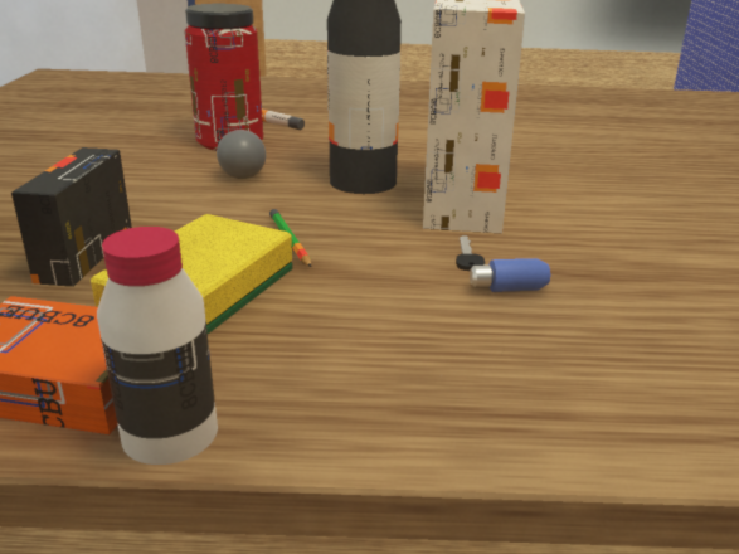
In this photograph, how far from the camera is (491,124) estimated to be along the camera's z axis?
51.6 centimetres

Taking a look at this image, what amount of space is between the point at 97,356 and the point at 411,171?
1.274ft

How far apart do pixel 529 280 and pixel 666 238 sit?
6.21 inches

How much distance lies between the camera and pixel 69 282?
1.552 ft

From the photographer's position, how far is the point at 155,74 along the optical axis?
1.00m

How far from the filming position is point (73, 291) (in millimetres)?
470

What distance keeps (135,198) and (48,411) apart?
0.29m

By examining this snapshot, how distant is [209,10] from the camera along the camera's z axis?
66.4 centimetres

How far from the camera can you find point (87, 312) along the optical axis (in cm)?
39.0

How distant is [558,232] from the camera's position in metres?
0.56

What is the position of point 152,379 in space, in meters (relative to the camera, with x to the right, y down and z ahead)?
(-0.090, 0.043, 0.309)

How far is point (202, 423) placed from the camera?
1.091ft

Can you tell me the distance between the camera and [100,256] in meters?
0.51

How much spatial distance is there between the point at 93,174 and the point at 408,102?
0.49 m

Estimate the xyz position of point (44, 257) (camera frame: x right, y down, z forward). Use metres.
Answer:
(-0.204, -0.012, 0.467)

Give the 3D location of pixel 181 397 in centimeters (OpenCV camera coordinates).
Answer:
(-8.1, 5.2, 31.8)
